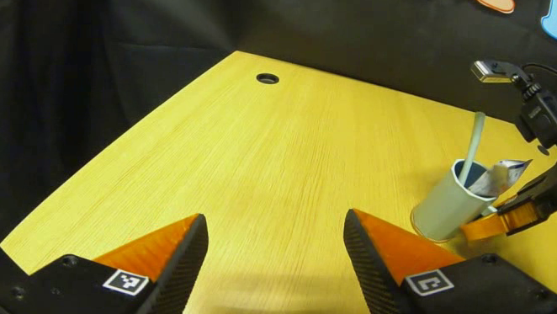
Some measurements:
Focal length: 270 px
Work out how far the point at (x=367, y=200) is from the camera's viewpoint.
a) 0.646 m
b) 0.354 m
b
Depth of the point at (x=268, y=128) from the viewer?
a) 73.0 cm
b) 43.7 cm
b
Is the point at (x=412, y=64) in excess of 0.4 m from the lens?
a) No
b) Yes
b
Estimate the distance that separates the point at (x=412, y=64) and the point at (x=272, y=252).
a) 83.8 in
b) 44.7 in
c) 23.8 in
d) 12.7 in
c
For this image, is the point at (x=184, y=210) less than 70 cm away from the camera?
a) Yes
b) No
a
